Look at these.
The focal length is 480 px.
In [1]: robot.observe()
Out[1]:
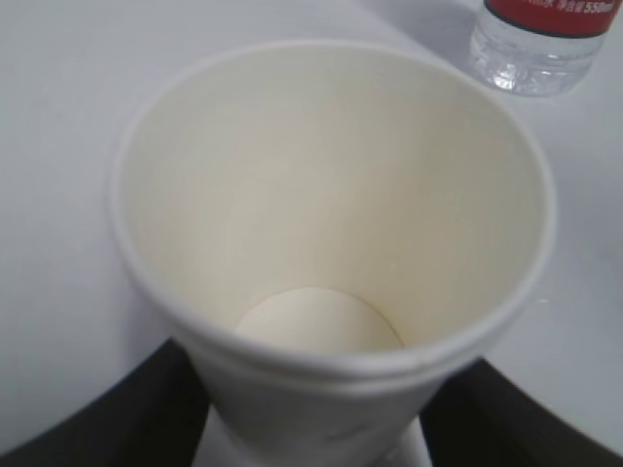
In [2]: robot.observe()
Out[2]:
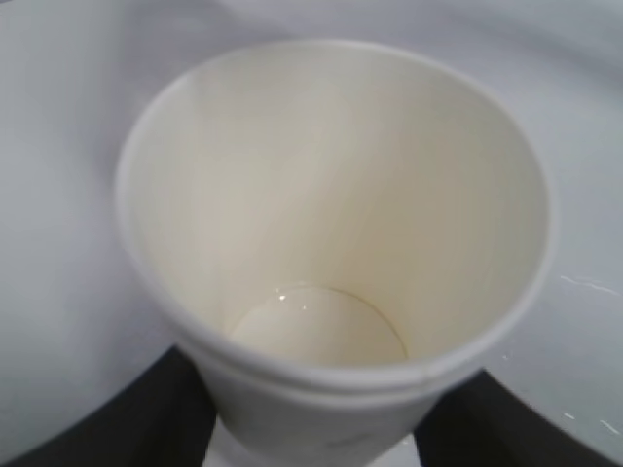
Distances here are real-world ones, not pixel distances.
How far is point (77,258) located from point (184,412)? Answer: about 13 cm
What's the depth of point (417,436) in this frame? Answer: about 11 cm
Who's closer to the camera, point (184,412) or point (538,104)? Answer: point (184,412)
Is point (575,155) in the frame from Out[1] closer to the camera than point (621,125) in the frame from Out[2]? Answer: yes
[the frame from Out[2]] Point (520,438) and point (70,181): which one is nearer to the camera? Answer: point (520,438)
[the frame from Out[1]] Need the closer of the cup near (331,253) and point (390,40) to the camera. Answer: the cup near (331,253)
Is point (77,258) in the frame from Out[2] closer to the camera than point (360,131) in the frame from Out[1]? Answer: no
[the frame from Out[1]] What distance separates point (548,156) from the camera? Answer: about 21 cm
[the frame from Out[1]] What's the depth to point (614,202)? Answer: about 20 cm
